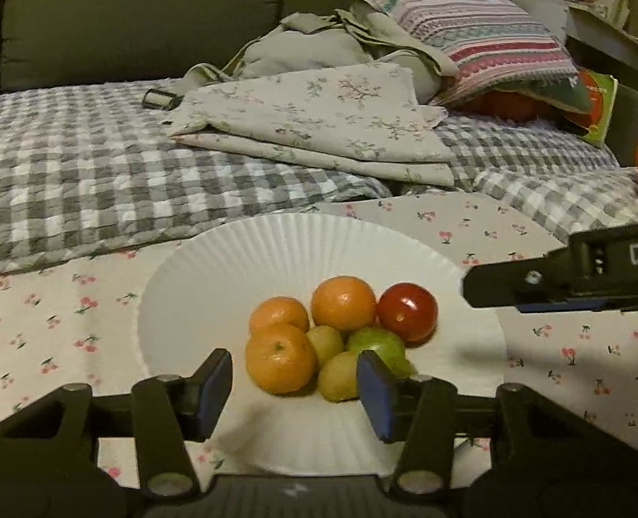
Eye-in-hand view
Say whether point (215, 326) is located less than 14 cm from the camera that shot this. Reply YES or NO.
NO
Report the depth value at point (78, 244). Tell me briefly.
I'd estimate 30.2 cm.
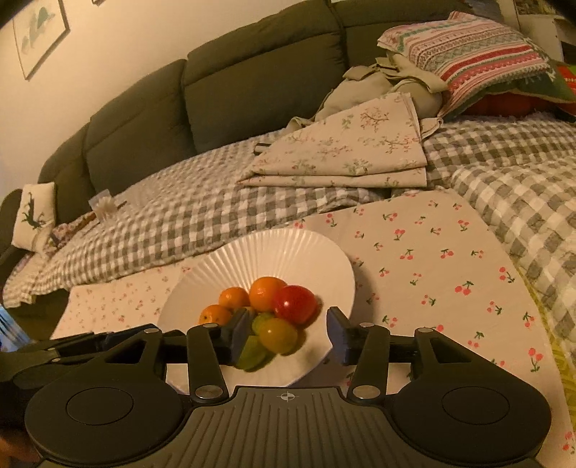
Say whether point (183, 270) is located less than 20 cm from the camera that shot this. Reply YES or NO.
NO
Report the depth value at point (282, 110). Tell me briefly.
I'd estimate 75.0 cm.
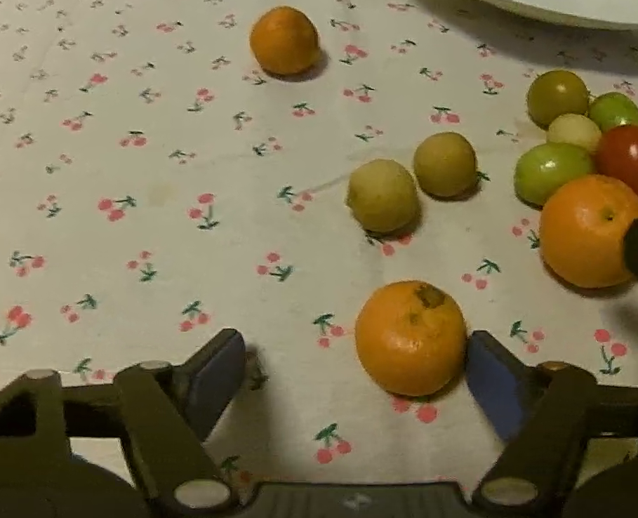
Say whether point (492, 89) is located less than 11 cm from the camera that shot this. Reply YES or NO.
NO
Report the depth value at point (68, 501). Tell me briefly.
I'd estimate 5.7 cm.
